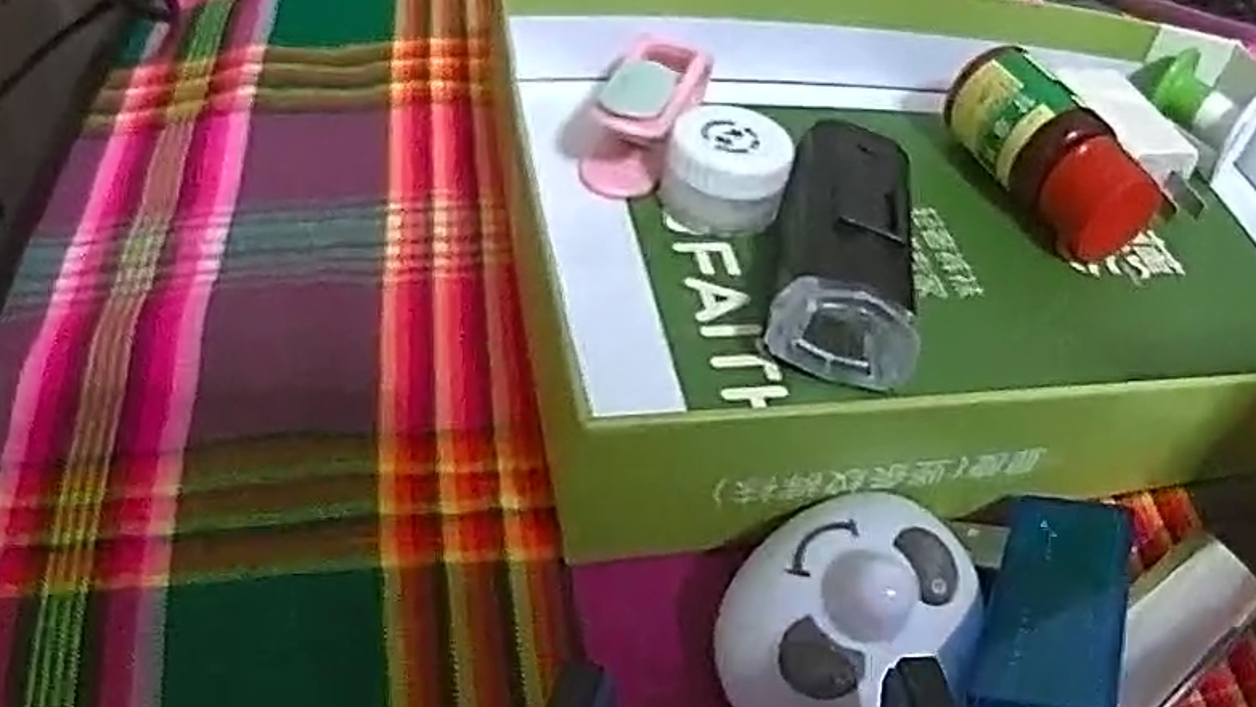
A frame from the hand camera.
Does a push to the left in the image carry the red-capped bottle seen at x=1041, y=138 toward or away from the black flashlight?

toward

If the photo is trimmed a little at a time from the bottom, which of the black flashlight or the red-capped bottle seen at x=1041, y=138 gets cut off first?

the black flashlight

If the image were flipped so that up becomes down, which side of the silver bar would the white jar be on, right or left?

left

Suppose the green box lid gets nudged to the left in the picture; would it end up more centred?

yes

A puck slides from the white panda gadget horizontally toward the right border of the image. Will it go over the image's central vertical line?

no

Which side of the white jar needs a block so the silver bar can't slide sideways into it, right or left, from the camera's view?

right

